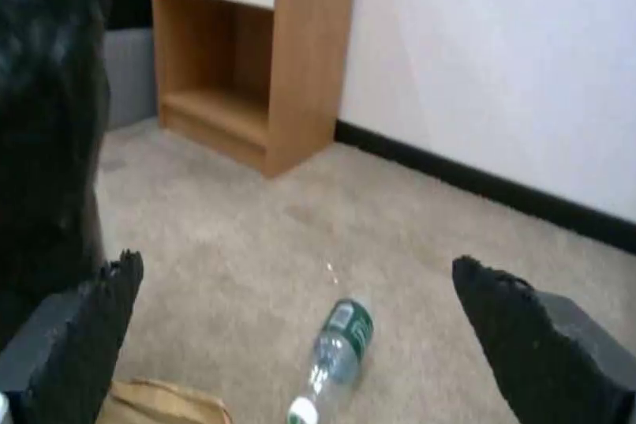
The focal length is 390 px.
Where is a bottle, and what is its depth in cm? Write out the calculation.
Pixel: (333, 362)
Opposite edges: (310, 363), (355, 381)
Size in the image = √((355 - 310)² + (381 - 363)²) = 48 px
Real size ≈ 5.8 cm
Distance = focal length × real size / size in the image = 390 × 5.8 / 48 = 47.1 cm
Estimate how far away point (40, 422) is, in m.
0.075
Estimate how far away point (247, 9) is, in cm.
115.6
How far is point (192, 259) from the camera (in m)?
0.659
